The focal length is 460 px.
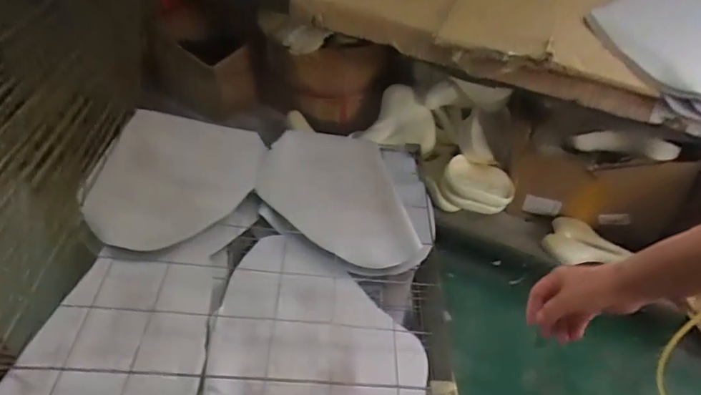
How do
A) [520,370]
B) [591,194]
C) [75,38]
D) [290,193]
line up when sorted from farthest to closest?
[591,194], [520,370], [290,193], [75,38]

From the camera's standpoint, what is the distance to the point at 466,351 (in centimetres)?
120.0

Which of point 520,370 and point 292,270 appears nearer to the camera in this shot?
point 292,270

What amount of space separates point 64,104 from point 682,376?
1.56m

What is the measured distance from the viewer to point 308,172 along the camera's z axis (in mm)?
1026

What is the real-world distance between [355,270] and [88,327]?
44.7cm

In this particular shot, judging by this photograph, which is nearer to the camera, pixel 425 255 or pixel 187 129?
pixel 425 255

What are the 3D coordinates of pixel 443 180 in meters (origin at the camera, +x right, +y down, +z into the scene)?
(0.253, -0.046, 1.252)

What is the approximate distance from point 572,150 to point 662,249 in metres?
0.78

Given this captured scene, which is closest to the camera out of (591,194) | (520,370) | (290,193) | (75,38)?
(75,38)

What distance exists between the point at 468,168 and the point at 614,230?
0.46m

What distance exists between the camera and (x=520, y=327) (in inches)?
48.76

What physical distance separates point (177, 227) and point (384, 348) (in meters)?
0.47

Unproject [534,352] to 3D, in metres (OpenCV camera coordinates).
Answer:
(0.480, 0.403, 1.202)

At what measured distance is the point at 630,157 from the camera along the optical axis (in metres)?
1.15

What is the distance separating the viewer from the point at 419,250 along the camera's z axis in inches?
35.82

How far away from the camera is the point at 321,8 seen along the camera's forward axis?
0.92 meters

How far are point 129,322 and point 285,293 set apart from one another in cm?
25.3

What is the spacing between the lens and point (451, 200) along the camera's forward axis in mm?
1289

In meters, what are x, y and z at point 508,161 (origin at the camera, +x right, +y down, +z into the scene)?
(0.436, -0.099, 1.270)

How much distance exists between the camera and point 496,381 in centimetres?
116.5

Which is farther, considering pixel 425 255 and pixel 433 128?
pixel 433 128

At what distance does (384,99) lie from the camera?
135.9cm
